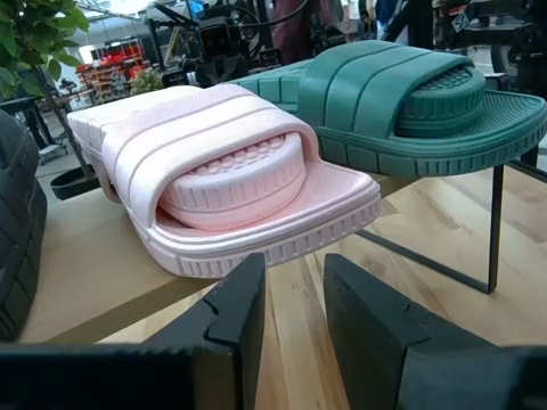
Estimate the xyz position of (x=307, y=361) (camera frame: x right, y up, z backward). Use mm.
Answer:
(27, -127, -298)

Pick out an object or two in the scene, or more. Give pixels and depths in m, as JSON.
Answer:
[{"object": "pink slide", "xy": [241, 187], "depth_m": 0.146}]

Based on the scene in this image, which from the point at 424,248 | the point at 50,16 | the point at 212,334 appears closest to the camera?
the point at 212,334

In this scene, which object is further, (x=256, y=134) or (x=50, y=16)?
(x=50, y=16)

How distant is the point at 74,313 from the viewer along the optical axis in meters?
0.160

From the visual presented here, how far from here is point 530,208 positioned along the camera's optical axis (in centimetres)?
42.1

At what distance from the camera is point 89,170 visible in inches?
24.51

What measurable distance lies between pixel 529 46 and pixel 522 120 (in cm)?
73.2

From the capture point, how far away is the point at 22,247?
18.4 cm

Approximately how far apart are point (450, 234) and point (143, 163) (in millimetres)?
359

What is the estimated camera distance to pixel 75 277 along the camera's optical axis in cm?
19.0

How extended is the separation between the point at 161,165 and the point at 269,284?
0.271m

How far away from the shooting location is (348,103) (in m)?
0.222

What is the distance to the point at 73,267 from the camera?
201 millimetres

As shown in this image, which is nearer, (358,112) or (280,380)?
(358,112)

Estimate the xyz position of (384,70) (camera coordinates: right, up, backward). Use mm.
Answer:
(67, 82, -225)

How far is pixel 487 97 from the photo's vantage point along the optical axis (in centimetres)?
22.6

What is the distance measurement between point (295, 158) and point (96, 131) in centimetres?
13.0
